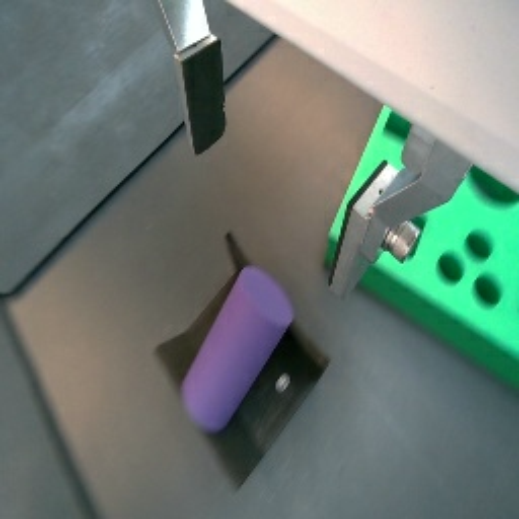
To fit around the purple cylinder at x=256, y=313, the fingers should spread 2 in.
